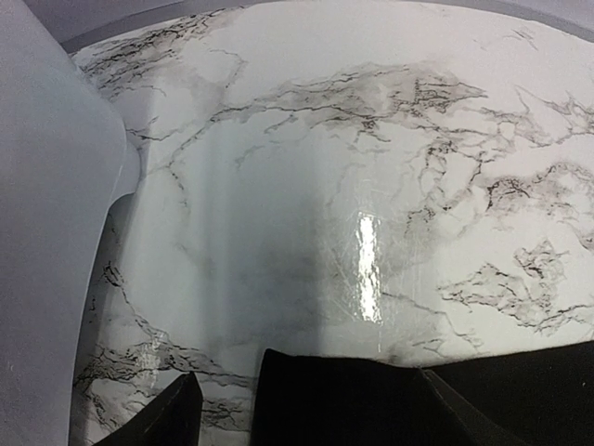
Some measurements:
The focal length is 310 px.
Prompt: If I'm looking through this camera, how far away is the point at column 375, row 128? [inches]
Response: 5.1

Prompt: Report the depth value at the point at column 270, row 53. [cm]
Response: 14.0

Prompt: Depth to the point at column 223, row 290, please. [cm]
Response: 12.5

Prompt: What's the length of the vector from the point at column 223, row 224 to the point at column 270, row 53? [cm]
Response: 8.8

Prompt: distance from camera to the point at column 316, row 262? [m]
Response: 0.124

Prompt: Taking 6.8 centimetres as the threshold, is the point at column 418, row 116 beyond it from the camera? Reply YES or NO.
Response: YES

